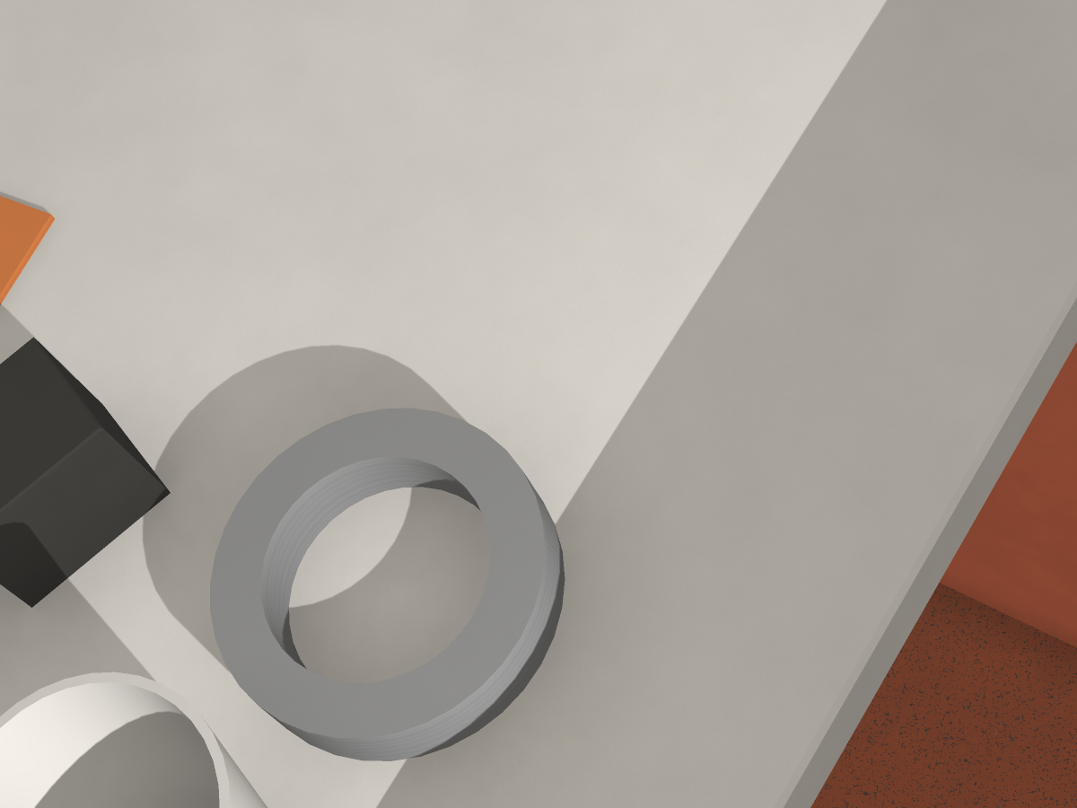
Prompt: Give me the range from the camera to the spot at pixel (941, 326). Measure in cm.
Response: 65.5

Prompt: The spot at pixel (145, 46) — depth, in cm?
Response: 80.1

Prompt: Depth of the spot at pixel (53, 472) from the viewer, in cm?
Response: 66.0

Prompt: Could you tell me how far apart the spot at pixel (53, 472) and the spot at pixel (274, 519) really are, in cm?
Response: 7.2

Prompt: Length of the straight line joining the spot at pixel (512, 494) and the spot at pixel (309, 441), in cm?
Response: 7.5

Prompt: For the log: distance between the spot at pixel (33, 459) and the spot at pixel (941, 326), in cm?
Response: 29.4

